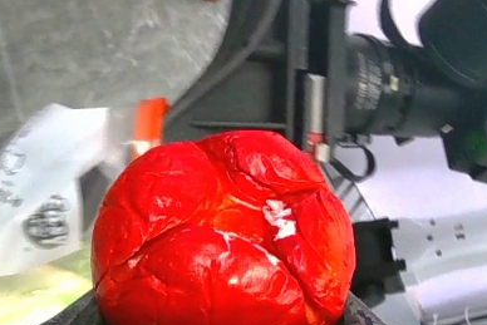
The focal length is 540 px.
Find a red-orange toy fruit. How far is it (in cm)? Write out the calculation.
Position in the image: (222, 235)
Endpoints: (96, 285), (352, 234)
Apparent size = sqrt((352 - 96)**2 + (285 - 234)**2) = 261 px
Real size ~ 5.5 cm
Depth = focal length * real size / apparent size = 540 * 5.5 / 261 = 11.4 cm
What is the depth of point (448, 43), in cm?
28.4
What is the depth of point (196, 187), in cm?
10.9
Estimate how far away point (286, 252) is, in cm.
10.7
